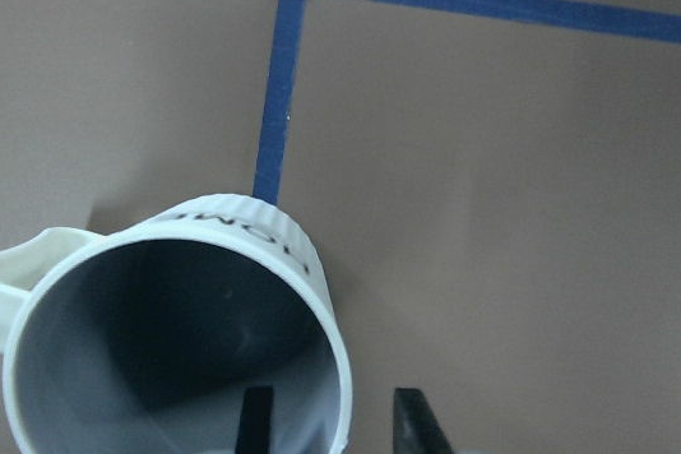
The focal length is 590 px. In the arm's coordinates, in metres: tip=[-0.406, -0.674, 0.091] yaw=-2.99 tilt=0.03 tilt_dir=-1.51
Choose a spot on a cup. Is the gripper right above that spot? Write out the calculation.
Cup: at (120, 402)
Where the gripper would land: (332, 426)
Offset right in the picture ≈ -0.064 m
Offset up in the picture ≈ -0.001 m
Picture right, in the arm's axes = (cos(yaw), sin(yaw)) = (cos(-2.99), sin(-2.99)) = (-0.989, -0.151)
Picture up, in the arm's axes = (-sin(yaw), cos(yaw)) = (0.151, -0.989)
Move = offset right × picture right + offset up × picture up = -0.064 × (-0.989, -0.151) + (-0.001) × (0.151, -0.989) = (0.063, 0.011) m
Target = tip + move = (-0.406, -0.674) + (0.063, 0.011) = (-0.343, -0.663) m
Length of the move = √(0.063² + 0.011²) = 0.064 m
Lined up (within 0.02 m)? 0.064 ≥ 0.02, so no
